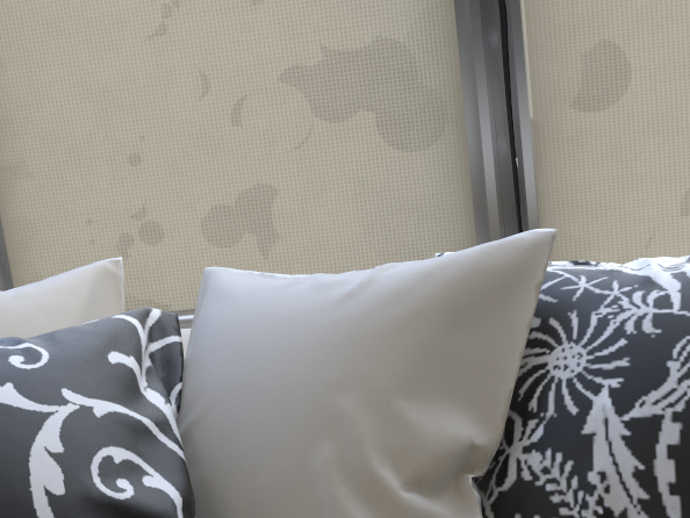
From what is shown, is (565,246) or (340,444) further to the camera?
(565,246)

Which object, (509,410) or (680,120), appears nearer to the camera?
(509,410)

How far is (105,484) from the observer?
112 centimetres

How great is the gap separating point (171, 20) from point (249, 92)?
277 mm

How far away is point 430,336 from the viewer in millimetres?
1231

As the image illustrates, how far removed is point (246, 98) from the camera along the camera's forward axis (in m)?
2.68

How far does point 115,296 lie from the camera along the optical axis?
167cm

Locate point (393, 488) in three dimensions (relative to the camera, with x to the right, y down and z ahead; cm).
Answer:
(5, 25, 114)

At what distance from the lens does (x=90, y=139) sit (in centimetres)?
273

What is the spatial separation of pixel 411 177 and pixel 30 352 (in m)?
1.64

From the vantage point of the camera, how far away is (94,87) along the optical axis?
2688 millimetres

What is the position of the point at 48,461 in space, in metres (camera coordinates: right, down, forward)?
(-0.32, 0.22, 1.09)

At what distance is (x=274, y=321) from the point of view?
51.9 inches

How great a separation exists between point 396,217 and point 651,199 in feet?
2.13

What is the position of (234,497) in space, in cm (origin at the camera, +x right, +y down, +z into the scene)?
(-13, 28, 121)

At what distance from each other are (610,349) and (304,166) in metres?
1.61

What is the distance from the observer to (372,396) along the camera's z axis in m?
1.19

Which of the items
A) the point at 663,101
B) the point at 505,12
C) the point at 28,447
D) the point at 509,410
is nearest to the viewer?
the point at 28,447

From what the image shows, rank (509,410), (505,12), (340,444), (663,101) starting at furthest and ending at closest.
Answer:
(663,101)
(505,12)
(509,410)
(340,444)

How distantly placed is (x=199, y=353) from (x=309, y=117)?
1.40 metres

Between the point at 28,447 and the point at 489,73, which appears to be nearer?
the point at 28,447

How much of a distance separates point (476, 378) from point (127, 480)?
415 millimetres

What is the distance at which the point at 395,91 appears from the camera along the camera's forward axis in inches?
105
